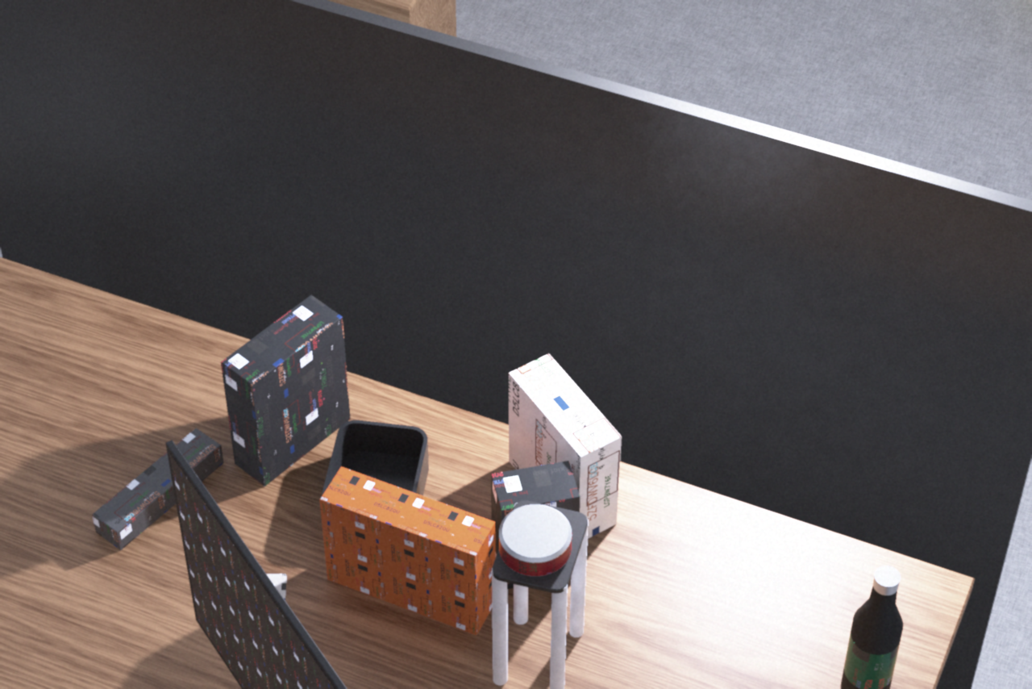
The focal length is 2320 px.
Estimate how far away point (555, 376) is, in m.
2.967
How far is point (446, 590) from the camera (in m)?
2.871
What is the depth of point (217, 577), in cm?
259.9
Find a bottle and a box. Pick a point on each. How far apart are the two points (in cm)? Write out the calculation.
Bottle: at (875, 636), depth: about 273.6 cm
Box: at (408, 549), depth: about 284.3 cm
Gap across the image: about 56.3 cm
Depth gap = 284.3 - 273.6 = 10.7 cm
Straight-line distance = sqrt(gap across the image^2 + depth gap^2) = sqrt(56.3^2 + 10.7^2) = 57.3 cm
